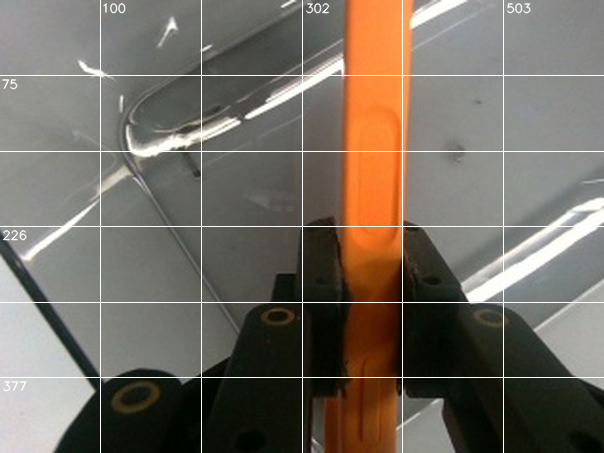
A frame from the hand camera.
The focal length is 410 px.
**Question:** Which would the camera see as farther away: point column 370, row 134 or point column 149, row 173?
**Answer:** Point column 149, row 173.

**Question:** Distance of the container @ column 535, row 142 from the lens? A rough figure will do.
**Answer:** That's 7 inches.

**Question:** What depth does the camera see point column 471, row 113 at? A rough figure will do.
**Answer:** Maybe 7 inches.

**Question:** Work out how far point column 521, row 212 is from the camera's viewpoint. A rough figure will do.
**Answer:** The depth is 7 inches.

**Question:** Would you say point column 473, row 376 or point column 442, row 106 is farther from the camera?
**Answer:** Point column 442, row 106.

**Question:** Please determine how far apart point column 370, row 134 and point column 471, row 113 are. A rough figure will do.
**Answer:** Looks like 4 inches.

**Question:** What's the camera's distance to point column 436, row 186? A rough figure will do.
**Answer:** Maybe 7 inches.

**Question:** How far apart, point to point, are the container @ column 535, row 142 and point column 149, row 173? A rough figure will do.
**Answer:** Close to 6 inches.

